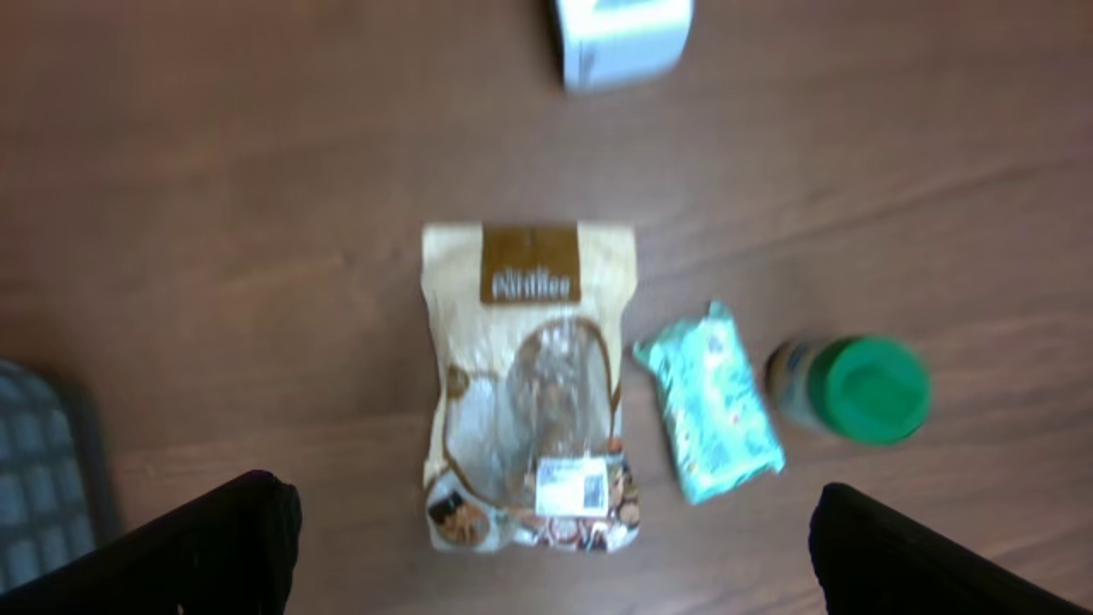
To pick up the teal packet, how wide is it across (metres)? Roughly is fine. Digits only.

0.07

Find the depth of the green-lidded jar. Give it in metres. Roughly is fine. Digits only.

0.33

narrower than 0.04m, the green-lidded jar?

No.

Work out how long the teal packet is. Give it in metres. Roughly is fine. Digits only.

0.12

